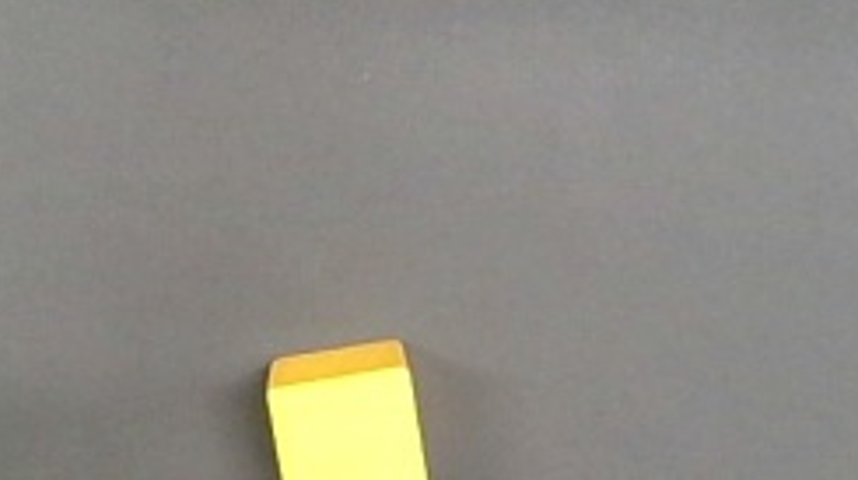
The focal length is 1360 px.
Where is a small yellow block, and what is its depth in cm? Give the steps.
Pixel: (341, 408)
Edges: (278, 442), (420, 419)
Size in the image = √((420 - 278)² + (442 - 419)²) = 144 px
True size ≈ 5.0 cm
Distance from the camera = focal length × true size / size in the image = 1360 × 5.0 / 144 = 47.2 cm
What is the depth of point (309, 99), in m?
0.503
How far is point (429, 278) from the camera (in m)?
0.515
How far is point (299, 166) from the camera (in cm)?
50.7
